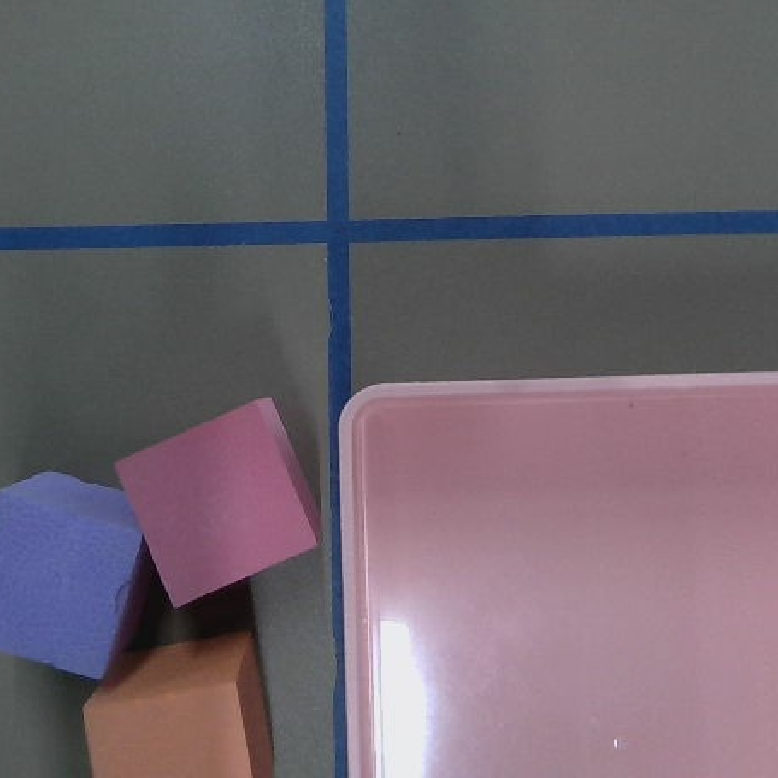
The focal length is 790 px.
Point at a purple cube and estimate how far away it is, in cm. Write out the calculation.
Location: (57, 594)
Edges: (36, 661), (86, 485)
Span in the image = sqrt((86 - 36)^2 + (661 - 485)^2) = 183 px
Real span: about 7.1 cm
Depth = focal length * real span / span in the image = 790 * 7.1 / 183 = 30.7 cm
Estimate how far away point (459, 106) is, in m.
0.354
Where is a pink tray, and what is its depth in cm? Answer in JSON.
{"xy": [604, 571], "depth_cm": 34.8}
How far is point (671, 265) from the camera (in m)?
0.351
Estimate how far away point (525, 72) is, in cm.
35.4
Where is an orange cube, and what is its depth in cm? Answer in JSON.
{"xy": [178, 710], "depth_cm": 29.8}
